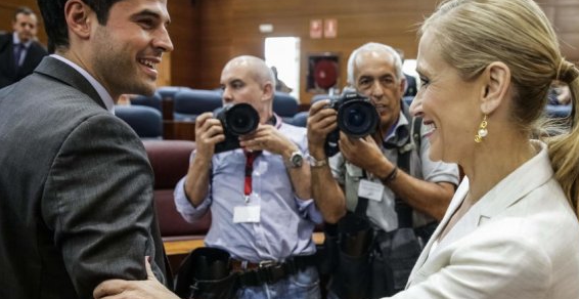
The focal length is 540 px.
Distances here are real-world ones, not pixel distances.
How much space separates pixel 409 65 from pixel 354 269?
604 centimetres

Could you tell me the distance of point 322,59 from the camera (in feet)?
27.4

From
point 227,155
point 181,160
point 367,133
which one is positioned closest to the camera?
point 367,133

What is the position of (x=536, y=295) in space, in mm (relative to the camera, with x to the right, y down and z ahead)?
(337, 199, 726)

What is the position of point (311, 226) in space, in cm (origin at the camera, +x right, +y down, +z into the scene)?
(8, 26, 184)

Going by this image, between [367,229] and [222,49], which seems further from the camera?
[222,49]

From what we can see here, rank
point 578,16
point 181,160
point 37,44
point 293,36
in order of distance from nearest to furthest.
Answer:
1. point 181,160
2. point 37,44
3. point 578,16
4. point 293,36

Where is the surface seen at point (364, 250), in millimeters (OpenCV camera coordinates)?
(227, 304, 1620)

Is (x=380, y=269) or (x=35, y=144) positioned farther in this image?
(x=380, y=269)

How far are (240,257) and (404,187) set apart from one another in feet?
1.87

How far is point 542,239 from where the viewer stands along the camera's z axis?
2.42ft

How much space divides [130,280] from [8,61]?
4.61 meters

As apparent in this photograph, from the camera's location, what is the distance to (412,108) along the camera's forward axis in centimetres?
106

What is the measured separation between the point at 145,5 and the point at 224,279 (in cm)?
91

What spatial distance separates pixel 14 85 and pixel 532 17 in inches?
33.9

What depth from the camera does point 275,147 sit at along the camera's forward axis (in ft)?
5.76

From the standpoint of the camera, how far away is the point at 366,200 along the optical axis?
5.52 ft

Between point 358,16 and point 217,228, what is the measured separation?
22.4 feet

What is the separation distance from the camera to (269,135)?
5.77ft

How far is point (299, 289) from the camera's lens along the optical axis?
67.4 inches

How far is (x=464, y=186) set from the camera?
1077 millimetres

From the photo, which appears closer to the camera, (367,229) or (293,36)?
(367,229)

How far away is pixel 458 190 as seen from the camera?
3.59 feet
